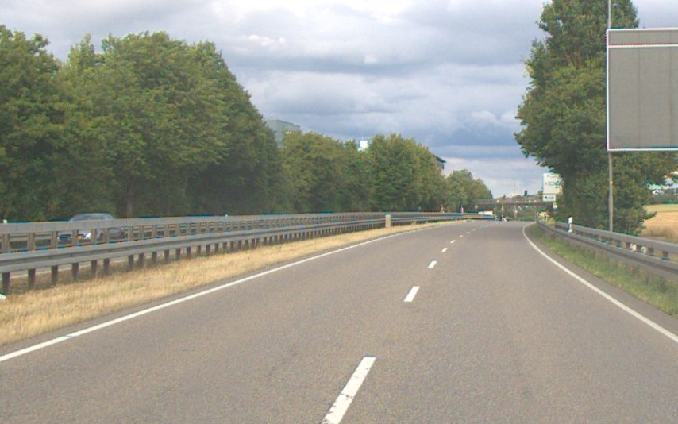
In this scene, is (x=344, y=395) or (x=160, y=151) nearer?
(x=344, y=395)

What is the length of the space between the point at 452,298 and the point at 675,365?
9.37m

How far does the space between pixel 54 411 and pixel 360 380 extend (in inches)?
110

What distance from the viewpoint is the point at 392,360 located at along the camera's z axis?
12745mm

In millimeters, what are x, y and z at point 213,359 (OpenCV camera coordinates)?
(-1219, 1380, 12862)

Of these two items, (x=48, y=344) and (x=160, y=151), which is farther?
(x=160, y=151)

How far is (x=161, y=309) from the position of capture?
738 inches

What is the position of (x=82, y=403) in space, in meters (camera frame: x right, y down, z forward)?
(-1.95, 1.40, 10.17)

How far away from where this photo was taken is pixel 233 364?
12.5m

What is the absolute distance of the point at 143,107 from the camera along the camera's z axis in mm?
72243

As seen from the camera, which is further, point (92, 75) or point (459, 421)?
point (92, 75)

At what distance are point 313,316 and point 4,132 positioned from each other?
45248mm

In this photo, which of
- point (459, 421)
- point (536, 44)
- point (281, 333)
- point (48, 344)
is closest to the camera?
point (459, 421)

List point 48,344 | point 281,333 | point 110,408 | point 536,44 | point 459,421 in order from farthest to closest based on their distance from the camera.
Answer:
point 536,44 → point 281,333 → point 48,344 → point 110,408 → point 459,421

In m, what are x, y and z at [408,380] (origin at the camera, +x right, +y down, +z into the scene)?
(0.62, 1.43, 11.39)

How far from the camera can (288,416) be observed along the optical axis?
31.0 ft

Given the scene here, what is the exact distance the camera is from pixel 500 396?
34.1 feet

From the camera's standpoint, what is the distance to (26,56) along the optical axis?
61.0 metres

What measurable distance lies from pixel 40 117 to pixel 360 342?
48540mm

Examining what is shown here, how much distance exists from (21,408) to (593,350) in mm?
6403

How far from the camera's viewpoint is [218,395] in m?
10.5

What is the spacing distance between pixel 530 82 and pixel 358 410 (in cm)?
6639

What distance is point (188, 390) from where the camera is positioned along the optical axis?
10.7 meters
